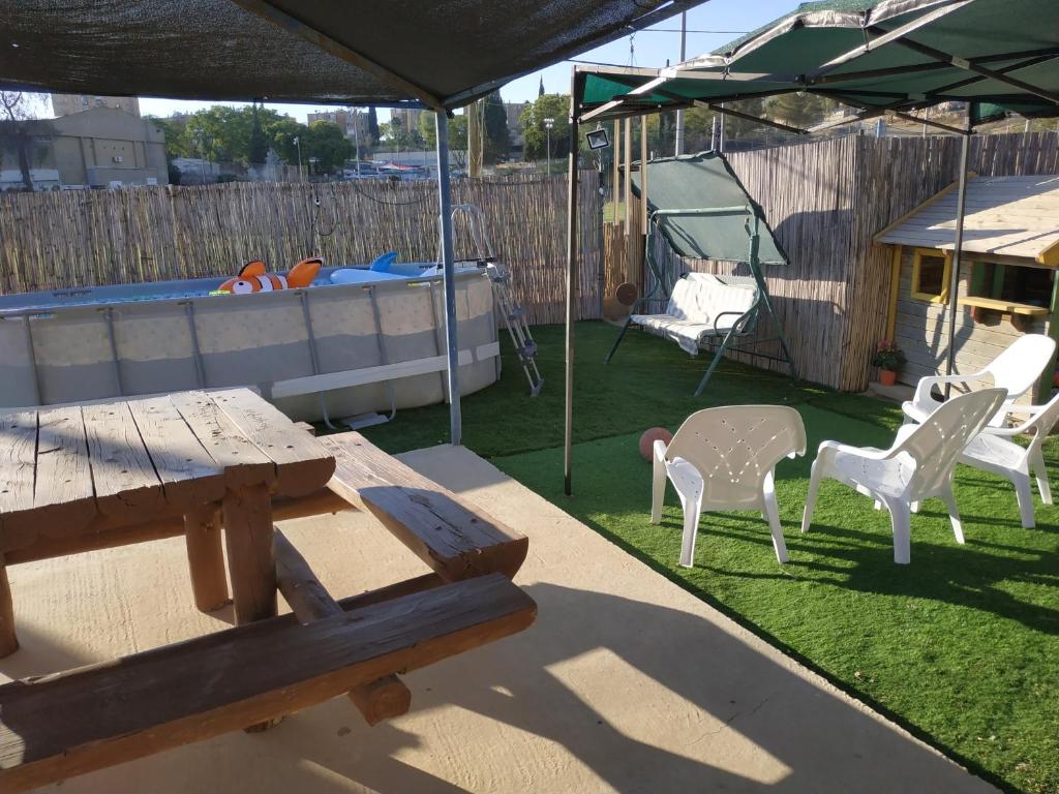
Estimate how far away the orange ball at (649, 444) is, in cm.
535.5
